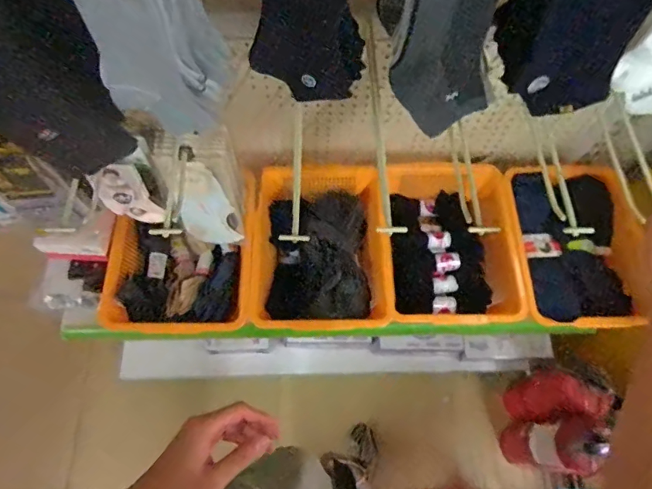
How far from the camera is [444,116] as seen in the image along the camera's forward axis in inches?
21.01

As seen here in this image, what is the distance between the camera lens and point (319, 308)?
100.8cm

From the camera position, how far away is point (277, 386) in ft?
5.561

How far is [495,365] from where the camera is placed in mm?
1391

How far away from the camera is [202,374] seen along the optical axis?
135.5 centimetres

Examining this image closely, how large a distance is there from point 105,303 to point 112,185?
1.320 ft

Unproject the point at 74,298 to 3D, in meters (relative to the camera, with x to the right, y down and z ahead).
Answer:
(-0.556, 0.119, 1.030)

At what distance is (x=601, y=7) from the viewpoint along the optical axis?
434mm

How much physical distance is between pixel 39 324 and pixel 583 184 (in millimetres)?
1766

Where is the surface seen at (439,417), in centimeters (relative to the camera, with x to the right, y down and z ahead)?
(37.3, 57.0, 153.0)

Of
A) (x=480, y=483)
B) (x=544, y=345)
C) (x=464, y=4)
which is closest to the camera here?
(x=464, y=4)

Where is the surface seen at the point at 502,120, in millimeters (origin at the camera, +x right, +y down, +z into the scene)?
(387, -271, 1025)

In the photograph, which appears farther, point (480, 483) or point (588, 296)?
point (480, 483)

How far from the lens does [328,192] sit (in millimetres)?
1072

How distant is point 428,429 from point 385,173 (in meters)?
0.924

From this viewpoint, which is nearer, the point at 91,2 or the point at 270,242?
the point at 91,2

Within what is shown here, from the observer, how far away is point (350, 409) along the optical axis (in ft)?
5.394

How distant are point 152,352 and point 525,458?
111.7 cm

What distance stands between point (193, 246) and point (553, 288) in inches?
31.77

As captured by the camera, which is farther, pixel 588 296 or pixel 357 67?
pixel 588 296

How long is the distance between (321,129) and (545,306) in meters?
0.635

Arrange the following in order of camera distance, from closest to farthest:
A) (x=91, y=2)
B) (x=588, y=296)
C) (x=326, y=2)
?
(x=91, y=2)
(x=326, y=2)
(x=588, y=296)

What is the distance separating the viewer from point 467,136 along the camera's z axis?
1043mm
